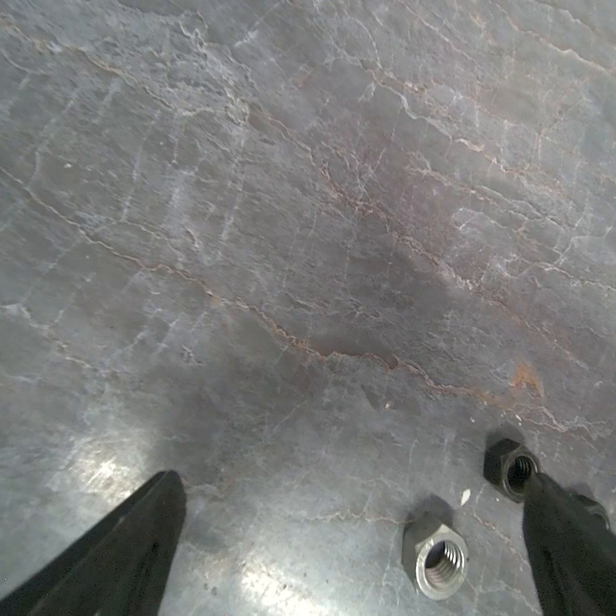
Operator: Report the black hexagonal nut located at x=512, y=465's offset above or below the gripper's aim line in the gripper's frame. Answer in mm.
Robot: You'd move 47 mm down.
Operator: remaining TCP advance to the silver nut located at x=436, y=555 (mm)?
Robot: Close to 22 mm.
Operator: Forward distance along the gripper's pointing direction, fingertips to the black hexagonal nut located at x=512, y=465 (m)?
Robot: About 0.047 m, forward only.
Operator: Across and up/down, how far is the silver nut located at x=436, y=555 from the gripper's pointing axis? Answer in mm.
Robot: You'd move 38 mm right and 67 mm down.
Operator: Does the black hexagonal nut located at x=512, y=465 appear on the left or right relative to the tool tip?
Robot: Right, I think.
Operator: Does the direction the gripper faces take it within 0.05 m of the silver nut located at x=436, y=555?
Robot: No.
